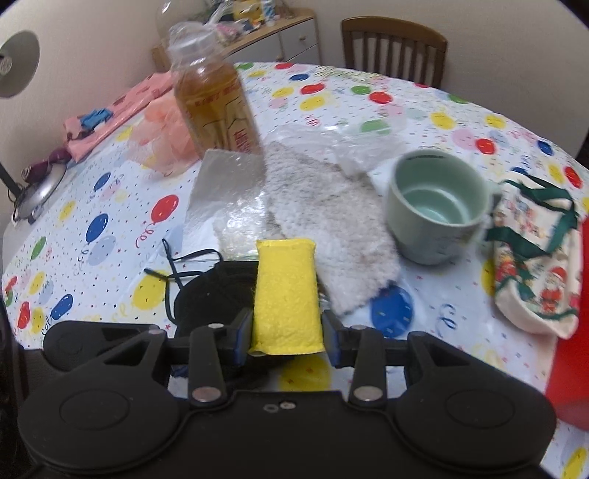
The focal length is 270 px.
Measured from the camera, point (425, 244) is 194 millimetres away.
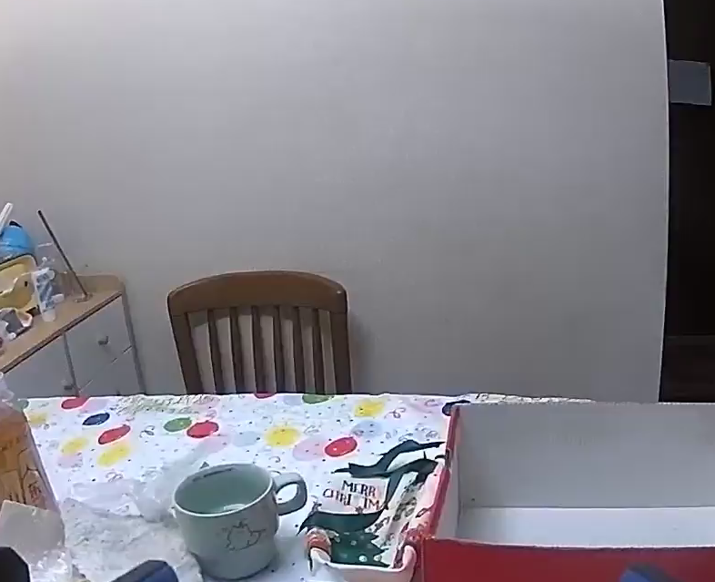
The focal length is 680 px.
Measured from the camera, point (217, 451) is 770 millimetres away.
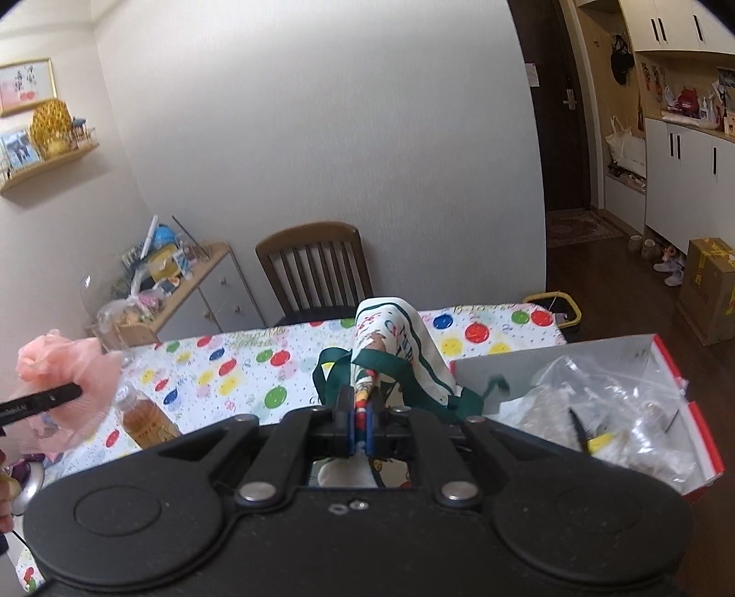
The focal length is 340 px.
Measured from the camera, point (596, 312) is 1533 millimetres away.
